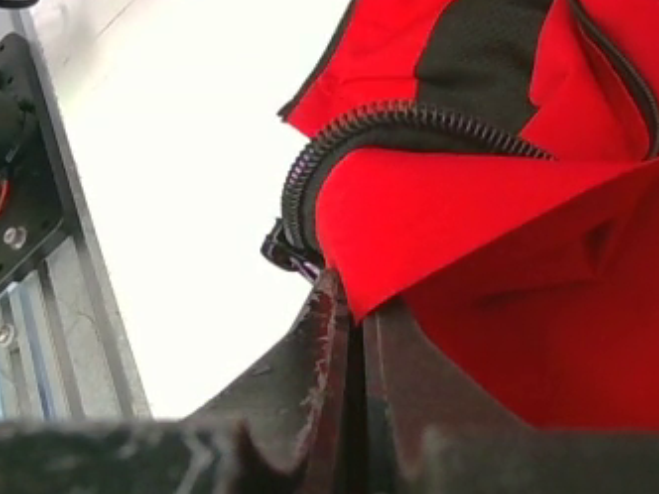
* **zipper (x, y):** (403,123)
